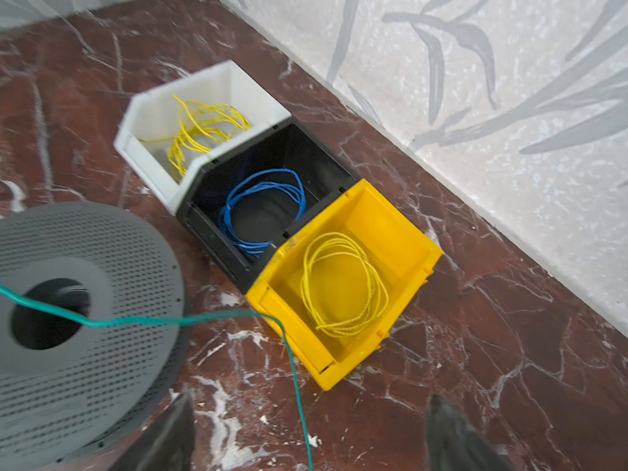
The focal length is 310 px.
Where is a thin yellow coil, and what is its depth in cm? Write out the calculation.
Pixel: (206, 117)
Edge pixels: (169, 161), (218, 103)
Size in pixels = √((218 - 169)² + (161 - 103)²) = 76 px
Real size ≈ 10.0 cm
Depth = focal length × real size / size in pixels = 310 × 10.0 / 76 = 40.8 cm
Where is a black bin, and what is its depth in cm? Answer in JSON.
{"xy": [285, 147], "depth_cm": 41.6}
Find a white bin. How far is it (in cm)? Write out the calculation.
Pixel: (218, 84)
Edge pixels: (135, 171), (247, 75)
Size in pixels = √((247 - 135)² + (171 - 75)²) = 148 px
Real size ≈ 18.6 cm
Depth = focal length × real size / size in pixels = 310 × 18.6 / 148 = 39.0 cm
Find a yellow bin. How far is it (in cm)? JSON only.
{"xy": [361, 215], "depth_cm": 38.5}
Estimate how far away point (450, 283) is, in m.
0.42
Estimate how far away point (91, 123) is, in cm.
42.5
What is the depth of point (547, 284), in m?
0.45
